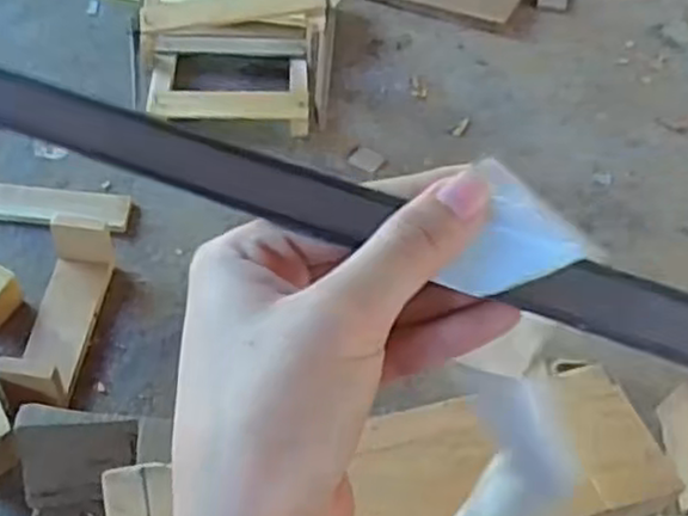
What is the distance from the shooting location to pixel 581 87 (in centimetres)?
124.5

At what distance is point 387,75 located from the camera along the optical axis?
1.224 m

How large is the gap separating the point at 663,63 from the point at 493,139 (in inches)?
11.81

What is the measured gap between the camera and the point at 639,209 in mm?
1108

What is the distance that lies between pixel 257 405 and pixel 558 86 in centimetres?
112.0

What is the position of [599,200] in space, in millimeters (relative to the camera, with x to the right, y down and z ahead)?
(300, -66, 1102)

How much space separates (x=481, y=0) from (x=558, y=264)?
3.876 ft

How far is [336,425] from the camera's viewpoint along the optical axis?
20.6 cm

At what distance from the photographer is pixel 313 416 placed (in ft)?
0.661

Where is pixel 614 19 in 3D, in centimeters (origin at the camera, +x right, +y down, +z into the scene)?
(38.1, -34.3, 135.4)

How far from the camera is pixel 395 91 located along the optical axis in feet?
3.954

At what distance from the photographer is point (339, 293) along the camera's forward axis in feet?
0.686

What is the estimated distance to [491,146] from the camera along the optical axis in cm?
114.9

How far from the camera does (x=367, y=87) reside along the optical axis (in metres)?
1.203

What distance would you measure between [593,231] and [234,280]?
2.966 feet

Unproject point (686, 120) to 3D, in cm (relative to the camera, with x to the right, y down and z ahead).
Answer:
(43.4, -17.4, 121.7)

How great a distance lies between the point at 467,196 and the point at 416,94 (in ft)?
3.256
